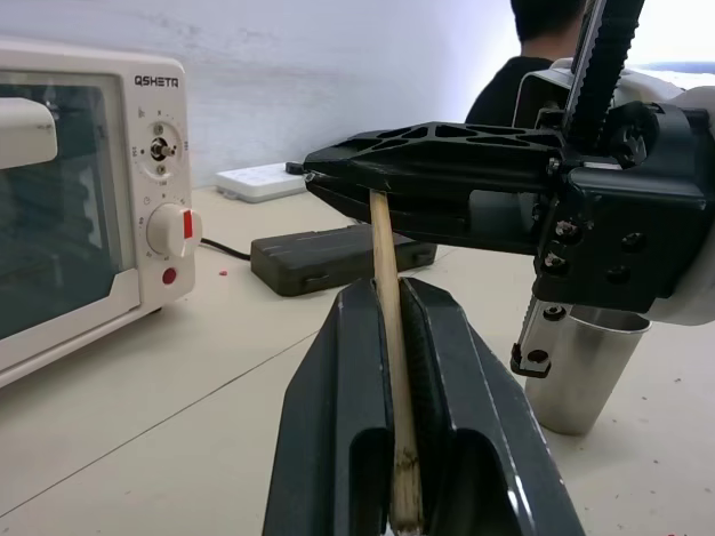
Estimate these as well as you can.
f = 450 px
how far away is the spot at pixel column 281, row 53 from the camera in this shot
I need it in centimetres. 73.2 cm or so.
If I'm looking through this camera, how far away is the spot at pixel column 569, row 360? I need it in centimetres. Roughly 27.0 cm.
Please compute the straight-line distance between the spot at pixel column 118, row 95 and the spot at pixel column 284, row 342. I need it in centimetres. About 19.9 cm.
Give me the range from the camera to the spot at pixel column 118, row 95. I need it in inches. Somewhere near 9.9 in.
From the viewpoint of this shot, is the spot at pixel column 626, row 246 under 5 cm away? No
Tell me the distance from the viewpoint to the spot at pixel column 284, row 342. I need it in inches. Around 13.7 in.
